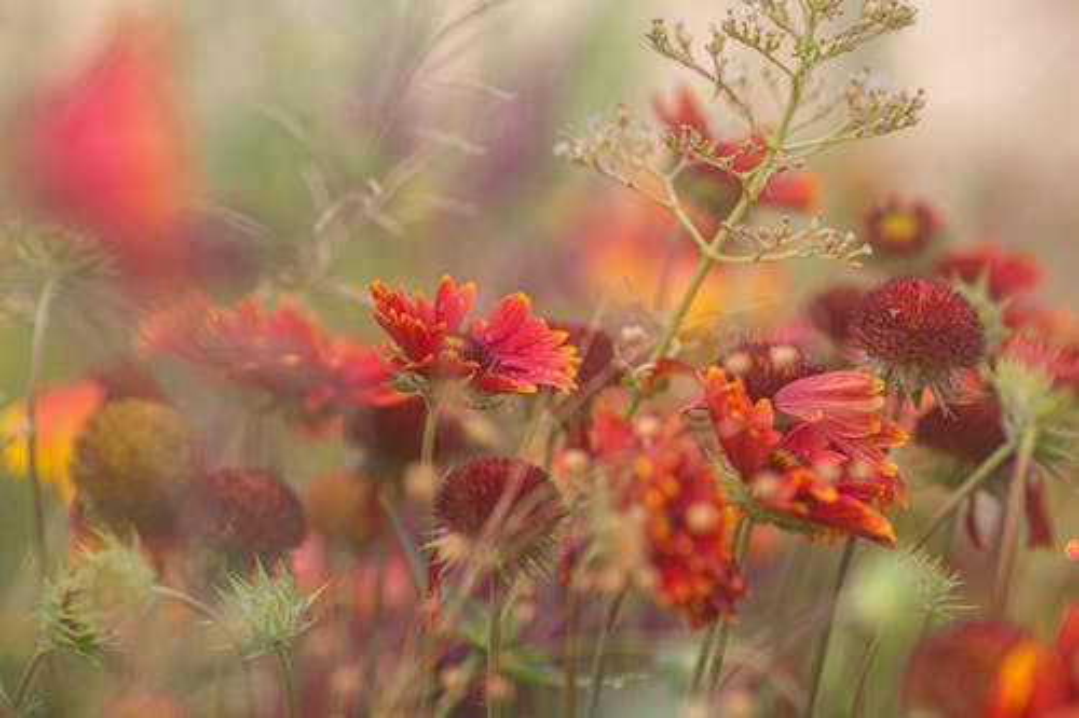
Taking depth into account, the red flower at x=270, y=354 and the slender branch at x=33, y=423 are 5.7 cm apart.
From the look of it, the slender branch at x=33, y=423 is 43.7 cm from the camera.
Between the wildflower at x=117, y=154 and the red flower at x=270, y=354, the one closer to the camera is the red flower.
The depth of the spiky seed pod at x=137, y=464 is 43.7 cm.
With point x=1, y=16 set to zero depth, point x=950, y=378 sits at -23.9 cm.
